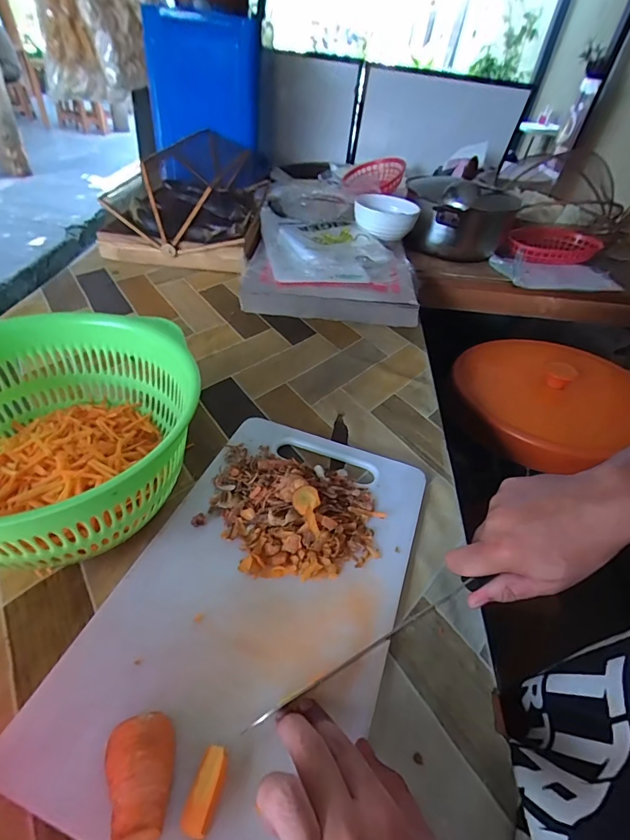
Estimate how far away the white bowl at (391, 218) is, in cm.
82.7
